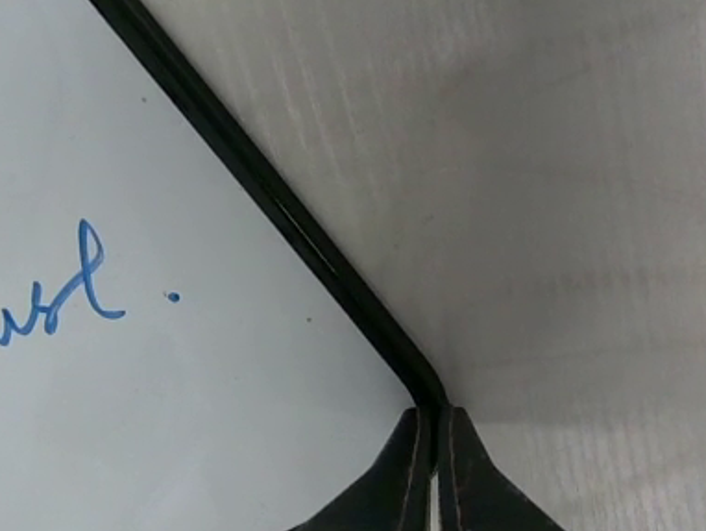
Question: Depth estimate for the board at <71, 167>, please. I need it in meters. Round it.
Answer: 0.16 m.

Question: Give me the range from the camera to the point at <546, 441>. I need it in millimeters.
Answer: The depth is 149 mm.

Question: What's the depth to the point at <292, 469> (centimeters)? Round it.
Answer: 18 cm.

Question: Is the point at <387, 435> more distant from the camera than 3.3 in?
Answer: Yes.

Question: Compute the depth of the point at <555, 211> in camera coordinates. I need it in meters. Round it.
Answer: Its depth is about 0.13 m.

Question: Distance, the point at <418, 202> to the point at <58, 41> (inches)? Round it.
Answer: Just about 3 in.

